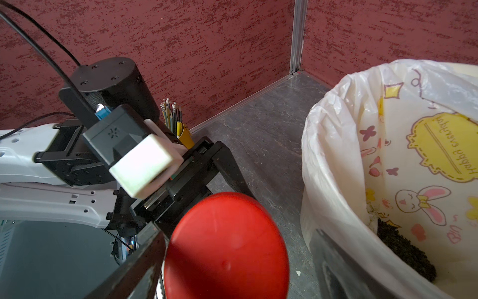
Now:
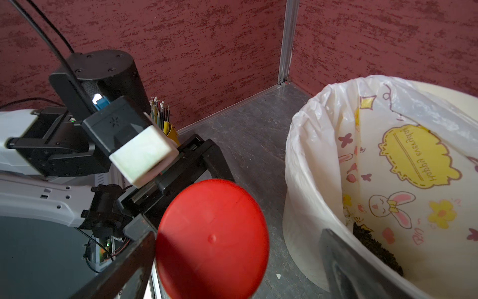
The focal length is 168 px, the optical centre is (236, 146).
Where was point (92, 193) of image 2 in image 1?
[115, 197]
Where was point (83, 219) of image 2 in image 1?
[108, 221]
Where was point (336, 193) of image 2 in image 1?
[359, 190]
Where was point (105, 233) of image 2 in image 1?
[129, 233]
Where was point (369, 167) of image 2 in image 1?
[396, 161]
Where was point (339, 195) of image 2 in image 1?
[362, 193]
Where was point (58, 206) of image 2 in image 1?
[85, 210]
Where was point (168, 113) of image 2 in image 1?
[180, 113]
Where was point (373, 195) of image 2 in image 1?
[401, 190]
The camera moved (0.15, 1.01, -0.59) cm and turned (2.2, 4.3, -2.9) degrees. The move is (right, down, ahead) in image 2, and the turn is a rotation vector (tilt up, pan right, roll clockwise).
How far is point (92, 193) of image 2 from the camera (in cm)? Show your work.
Match in image 1: (115, 197)
Lens distortion: small
Without the rotation = (115, 197) rotated by (-2.2, -4.3, 2.9) degrees = (90, 200)
Disparity in y = 200 − 193 = 7 px, too small to triangulate
Depth by eye ≈ 33.0 cm
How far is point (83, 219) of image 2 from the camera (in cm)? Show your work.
Match in image 1: (108, 221)
Lens distortion: small
Without the rotation = (108, 221) rotated by (-2.2, -4.3, 2.9) degrees = (80, 227)
Disparity in y = 227 − 219 = 8 px, too small to triangulate
Depth by eye ≈ 30.7 cm
